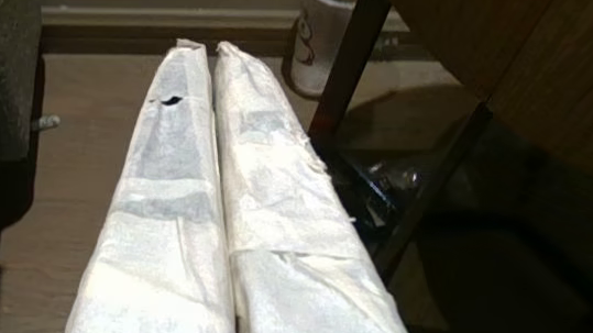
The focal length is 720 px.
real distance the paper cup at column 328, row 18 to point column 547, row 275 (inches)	15.0
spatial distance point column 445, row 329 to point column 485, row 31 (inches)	19.9
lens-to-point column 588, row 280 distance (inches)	32.8
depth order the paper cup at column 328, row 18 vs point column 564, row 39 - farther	paper cup at column 328, row 18
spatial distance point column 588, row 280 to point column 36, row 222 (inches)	23.9
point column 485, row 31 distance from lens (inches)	15.4
